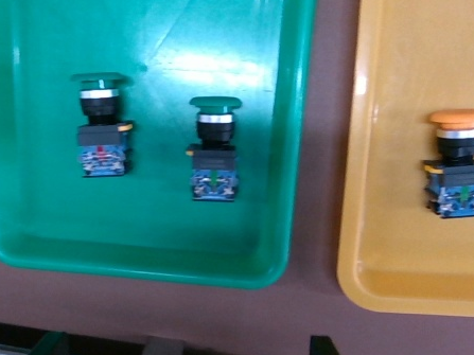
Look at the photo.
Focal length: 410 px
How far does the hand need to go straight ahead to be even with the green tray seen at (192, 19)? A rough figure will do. 17 centimeters
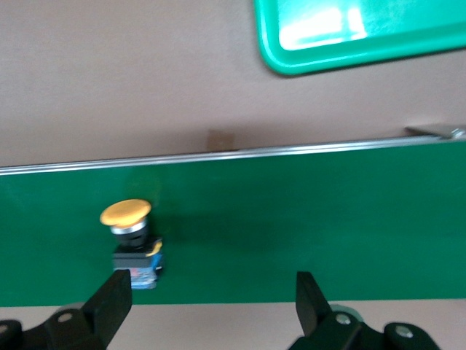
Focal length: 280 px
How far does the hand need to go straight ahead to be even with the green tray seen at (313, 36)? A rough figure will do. 12 centimeters
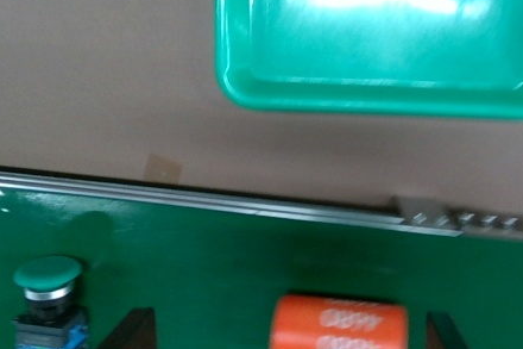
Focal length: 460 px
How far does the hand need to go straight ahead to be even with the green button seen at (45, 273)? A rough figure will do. 15 centimeters
